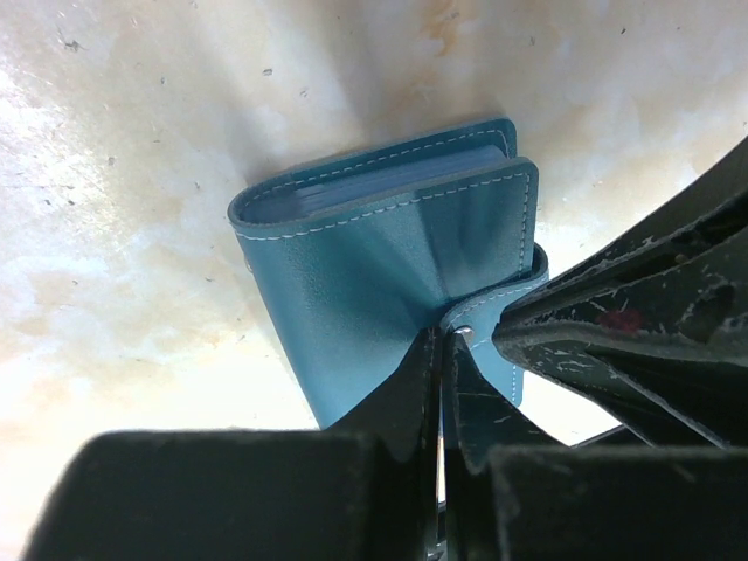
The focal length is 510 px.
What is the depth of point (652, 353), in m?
0.074
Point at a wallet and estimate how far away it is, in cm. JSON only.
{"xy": [385, 234], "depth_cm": 12.0}
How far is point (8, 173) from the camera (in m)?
0.107
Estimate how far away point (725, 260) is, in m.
0.064
